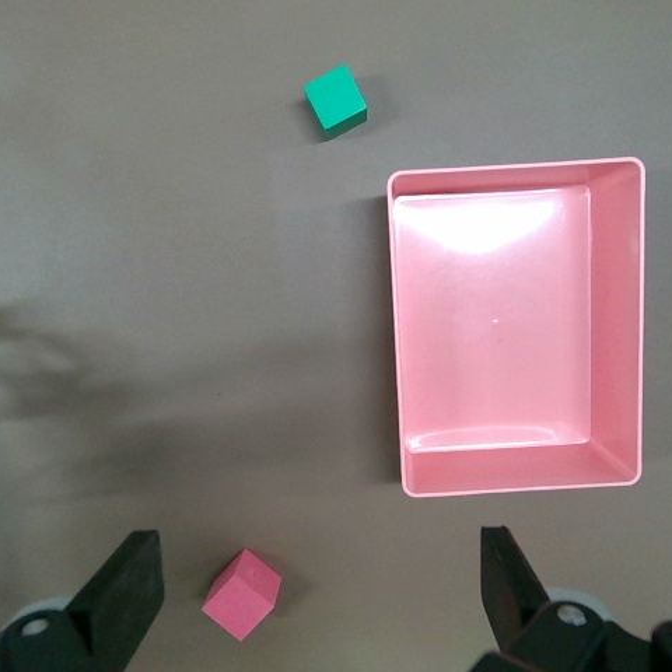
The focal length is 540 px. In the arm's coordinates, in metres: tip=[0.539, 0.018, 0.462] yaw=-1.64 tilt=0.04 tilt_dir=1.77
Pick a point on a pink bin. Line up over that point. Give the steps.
Pink bin: pixel (518, 168)
Going straight down, the gripper lands at: (360, 338)
Offset right in the picture: about 0.155 m
Offset up in the picture: about 0.171 m
Picture right, in the arm's axes = (cos(yaw), sin(yaw)) = (cos(-1.64), sin(-1.64)) = (-0.069, -0.998)
Picture up, in the arm's axes = (-sin(yaw), cos(yaw)) = (0.998, -0.069)
Move = offset right * picture right + offset up * picture up = 0.155 * (-0.069, -0.998) + 0.171 * (0.998, -0.069) = (0.160, -0.166) m
Target = tip + move = (0.539, 0.018) + (0.160, -0.166) = (0.699, -0.148) m
Distance to move = sqrt(0.160^2 + (-0.166)^2) = 0.231 m
Already lined up (within 0.02 m)? 0.231 >= 0.02, so no
